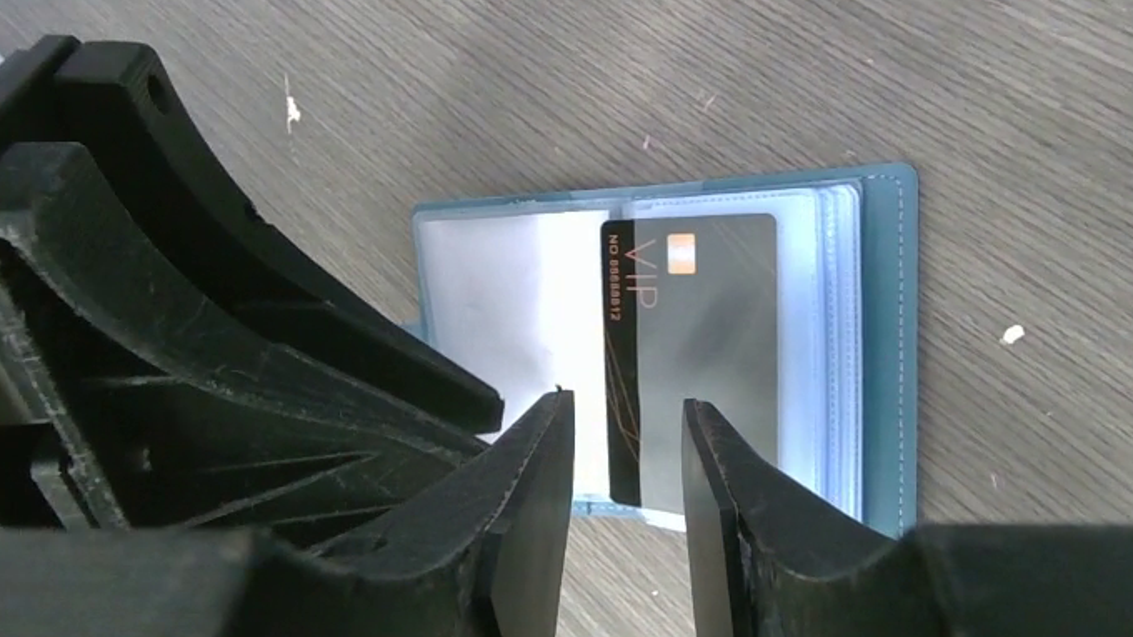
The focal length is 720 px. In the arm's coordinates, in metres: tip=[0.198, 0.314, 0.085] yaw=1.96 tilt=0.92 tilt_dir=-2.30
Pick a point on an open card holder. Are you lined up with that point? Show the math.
Open card holder: pixel (887, 346)
Spot straight below the gripper: (728, 377)
Error right in the picture ~ 0.041 m
Error up in the picture ~ 0.010 m
Picture right, in the arm's axes = (cos(yaw), sin(yaw)) = (cos(1.96), sin(1.96)) = (-0.379, 0.925)
Picture up, in the arm's axes = (-sin(yaw), cos(yaw)) = (-0.925, -0.379)
Move = error right * picture right + error up * picture up = 0.041 * (-0.379, 0.925) + 0.010 * (-0.925, -0.379) = (-0.025, 0.034) m
New position = tip + move = (0.198, 0.314) + (-0.025, 0.034) = (0.173, 0.348) m
Length of the move = sqrt((-0.025)**2 + 0.034**2) = 0.042 m
Lined up (within 0.02 m)? 0.042 >= 0.02, so no
